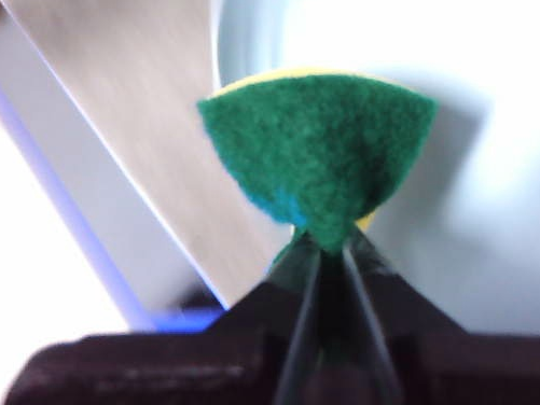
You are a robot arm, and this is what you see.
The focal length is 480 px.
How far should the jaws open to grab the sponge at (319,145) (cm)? Width-wise, the sponge at (319,145) comes in at 5.5 centimeters.
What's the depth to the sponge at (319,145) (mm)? The depth of the sponge at (319,145) is 126 millimeters.
